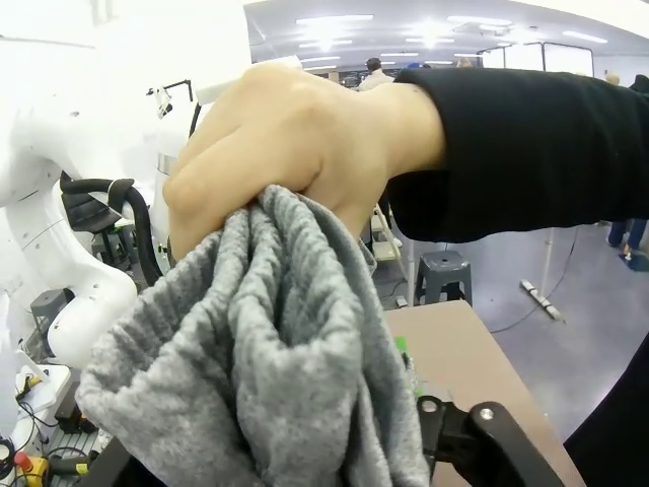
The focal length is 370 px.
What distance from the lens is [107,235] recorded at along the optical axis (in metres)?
2.83

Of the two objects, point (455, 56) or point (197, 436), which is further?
point (455, 56)

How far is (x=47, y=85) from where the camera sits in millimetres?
2344

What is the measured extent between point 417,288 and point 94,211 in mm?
2648

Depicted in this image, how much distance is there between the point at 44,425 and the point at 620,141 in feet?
3.91

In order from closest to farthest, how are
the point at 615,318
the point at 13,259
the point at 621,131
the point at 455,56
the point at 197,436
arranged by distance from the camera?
the point at 197,436 → the point at 621,131 → the point at 615,318 → the point at 13,259 → the point at 455,56

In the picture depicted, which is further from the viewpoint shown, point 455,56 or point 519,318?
point 455,56

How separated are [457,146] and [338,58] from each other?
6043 millimetres

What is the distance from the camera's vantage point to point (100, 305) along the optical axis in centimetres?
59.8

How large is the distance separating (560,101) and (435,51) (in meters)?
6.29

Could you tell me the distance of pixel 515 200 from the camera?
191 millimetres

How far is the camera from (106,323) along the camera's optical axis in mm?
598

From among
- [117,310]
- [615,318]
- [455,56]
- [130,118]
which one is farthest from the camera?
[455,56]

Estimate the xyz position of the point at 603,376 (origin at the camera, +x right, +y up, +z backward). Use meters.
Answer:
(1.474, -0.642, -1.465)

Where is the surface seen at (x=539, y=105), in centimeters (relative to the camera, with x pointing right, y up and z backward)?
(12.6, 8.8, -17.8)

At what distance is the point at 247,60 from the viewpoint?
345.0cm

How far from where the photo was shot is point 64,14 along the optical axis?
7.628 ft

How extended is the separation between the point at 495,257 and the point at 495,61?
4.14 metres

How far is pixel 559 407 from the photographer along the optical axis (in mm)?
1393

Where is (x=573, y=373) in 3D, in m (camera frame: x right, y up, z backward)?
(1.304, -0.621, -1.549)

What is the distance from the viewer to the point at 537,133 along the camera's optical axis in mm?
176

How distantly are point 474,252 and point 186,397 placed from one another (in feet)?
10.45

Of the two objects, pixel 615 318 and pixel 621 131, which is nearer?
pixel 621 131
